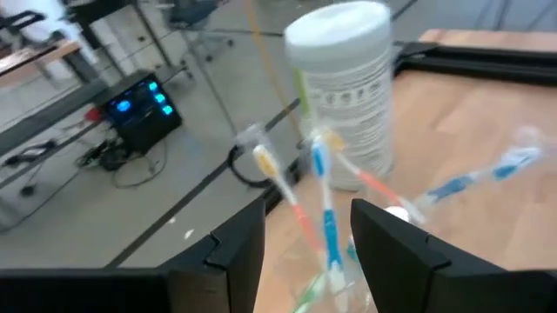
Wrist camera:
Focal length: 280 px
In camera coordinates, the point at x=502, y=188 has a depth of 332 millimeters.
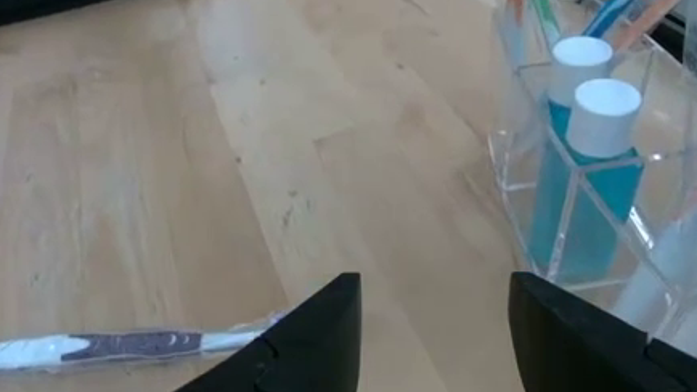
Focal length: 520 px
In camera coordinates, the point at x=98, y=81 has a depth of 413 millimeters.
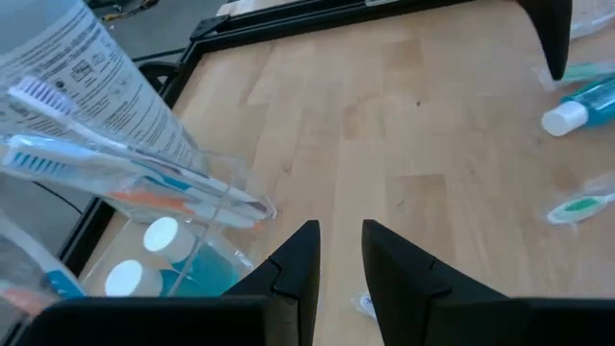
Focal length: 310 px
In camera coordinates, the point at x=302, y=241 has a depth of 87 millimeters.
